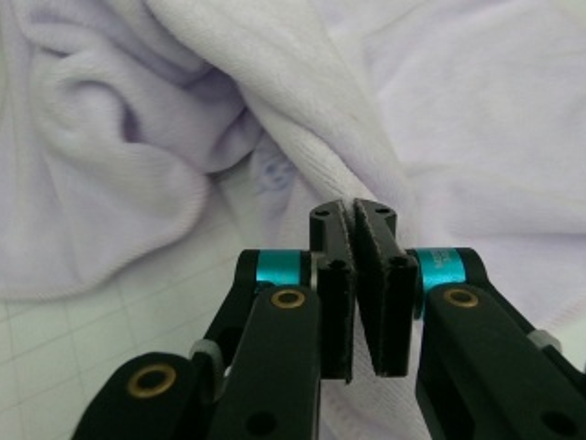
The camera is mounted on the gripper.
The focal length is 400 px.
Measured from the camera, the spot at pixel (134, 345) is 17.2 cm away.
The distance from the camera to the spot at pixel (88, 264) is 18.6 cm.
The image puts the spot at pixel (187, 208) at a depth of 18.7 cm.
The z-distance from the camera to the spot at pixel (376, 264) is 8.4 cm.
